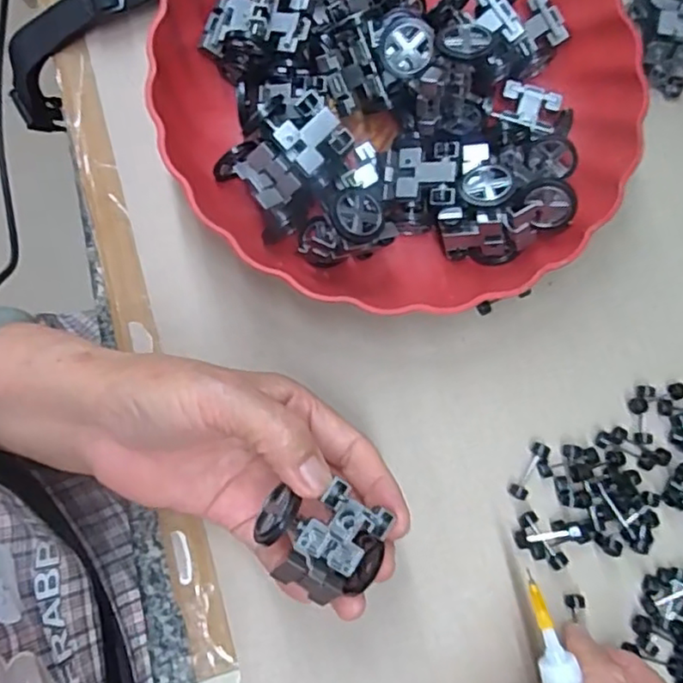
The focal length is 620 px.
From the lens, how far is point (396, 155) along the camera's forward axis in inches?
12.64

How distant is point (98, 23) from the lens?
1.123 feet

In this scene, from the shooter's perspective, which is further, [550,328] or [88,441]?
[550,328]

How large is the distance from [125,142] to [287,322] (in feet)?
0.449

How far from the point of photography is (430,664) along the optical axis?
306 millimetres

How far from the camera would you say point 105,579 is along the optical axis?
0.335m

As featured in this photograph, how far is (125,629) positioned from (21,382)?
151 mm

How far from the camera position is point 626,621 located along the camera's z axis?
1.027 ft

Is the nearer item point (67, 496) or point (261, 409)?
point (261, 409)

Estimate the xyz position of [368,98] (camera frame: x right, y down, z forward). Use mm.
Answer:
(15, -131, 329)

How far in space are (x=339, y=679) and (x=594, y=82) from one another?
336mm

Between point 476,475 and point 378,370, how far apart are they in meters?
0.072

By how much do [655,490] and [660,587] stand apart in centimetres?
4.6

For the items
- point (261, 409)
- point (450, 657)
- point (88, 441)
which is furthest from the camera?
point (450, 657)

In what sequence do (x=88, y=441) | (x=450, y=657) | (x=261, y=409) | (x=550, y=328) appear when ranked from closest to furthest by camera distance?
(x=261, y=409)
(x=88, y=441)
(x=450, y=657)
(x=550, y=328)

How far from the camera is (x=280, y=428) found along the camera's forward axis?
23.9 centimetres

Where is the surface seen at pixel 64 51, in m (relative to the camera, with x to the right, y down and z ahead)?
(-0.159, -0.167, 0.347)

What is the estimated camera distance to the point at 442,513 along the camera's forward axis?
12.51 inches

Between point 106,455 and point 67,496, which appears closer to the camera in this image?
point 106,455

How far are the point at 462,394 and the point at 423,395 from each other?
0.021 metres

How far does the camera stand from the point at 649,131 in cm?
35.5

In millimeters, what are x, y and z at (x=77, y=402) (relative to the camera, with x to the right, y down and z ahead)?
(-111, 25, 263)

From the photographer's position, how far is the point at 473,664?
305 mm
